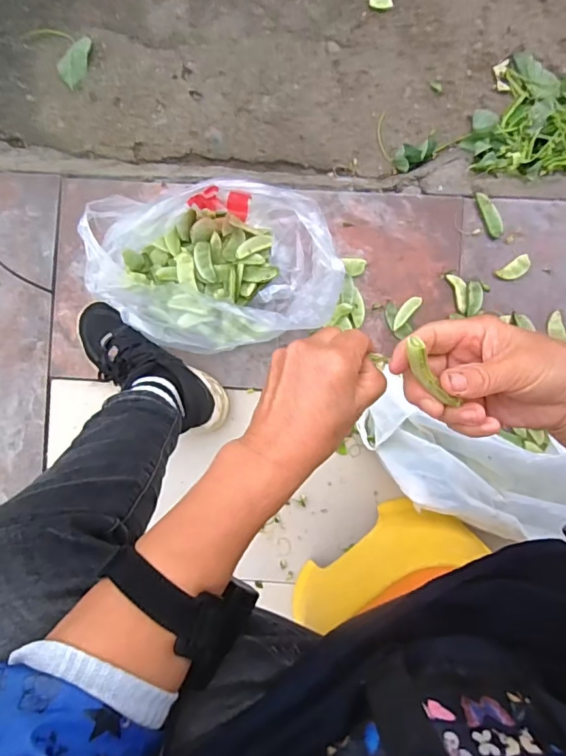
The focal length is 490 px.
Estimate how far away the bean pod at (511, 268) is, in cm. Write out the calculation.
Edges: (497, 278), (529, 257)
Physical size ≈ 5.7 cm
Size in the image = √((529 - 497)² + (278 - 257)²) = 38 px
Depth = focal length × physical size / size in the image = 490 × 5.7 / 38 = 73.5 cm
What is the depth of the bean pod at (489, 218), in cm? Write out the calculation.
Edges: (478, 192), (497, 239)
Physical size ≈ 7.5 cm
Size in the image = √((497 - 478)² + (239 - 192)²) = 51 px
Depth = focal length × physical size / size in the image = 490 × 7.5 / 51 = 72.1 cm
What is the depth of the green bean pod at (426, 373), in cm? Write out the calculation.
Edges: (407, 337), (452, 407)
Physical size ≈ 5.3 cm
Size in the image = √((452 - 407)² + (407 - 337)²) = 83 px
Depth = focal length × physical size / size in the image = 490 × 5.3 / 83 = 31.3 cm
